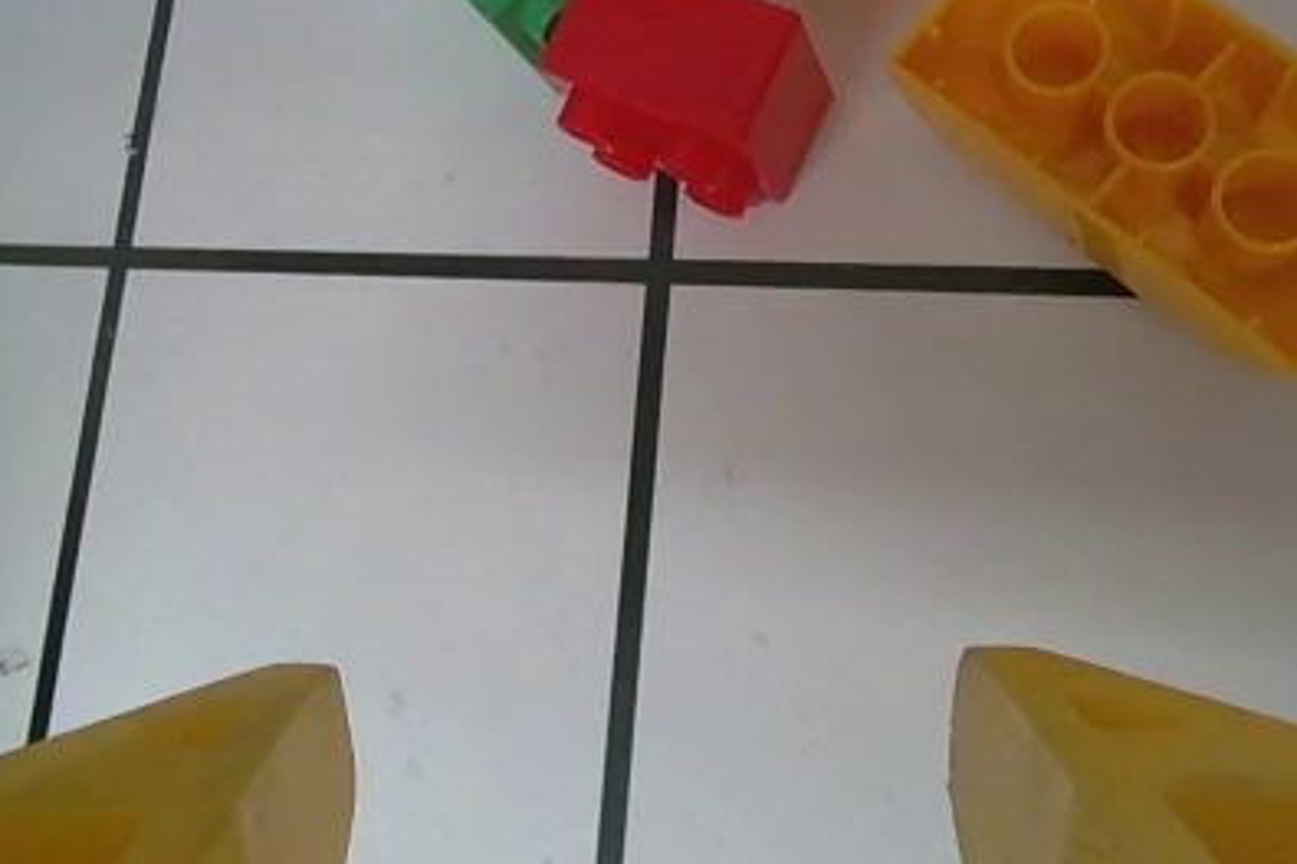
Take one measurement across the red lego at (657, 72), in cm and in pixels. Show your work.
Real size ≈ 4.2 cm
Endpoints: (553, 30), (817, 138)
Size in the image = √((817 − 553)² + (138 − 30)²) = 285 px
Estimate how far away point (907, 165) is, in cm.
19.1
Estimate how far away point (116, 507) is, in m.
0.218
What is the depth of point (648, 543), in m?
0.190
